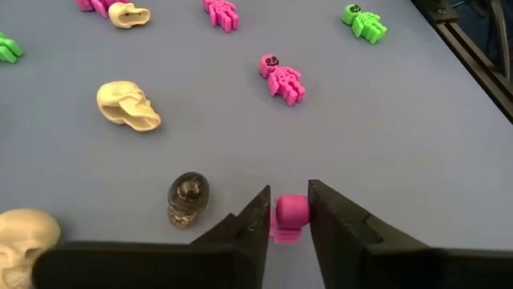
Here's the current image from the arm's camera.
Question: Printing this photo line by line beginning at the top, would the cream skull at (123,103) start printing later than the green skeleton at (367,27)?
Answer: Yes.

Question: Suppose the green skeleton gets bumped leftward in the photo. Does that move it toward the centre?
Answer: Yes.

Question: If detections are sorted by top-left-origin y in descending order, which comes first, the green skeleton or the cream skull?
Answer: The cream skull.

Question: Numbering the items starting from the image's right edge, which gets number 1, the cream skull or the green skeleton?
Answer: The green skeleton.

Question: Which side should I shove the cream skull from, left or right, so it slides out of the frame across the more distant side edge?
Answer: Left.

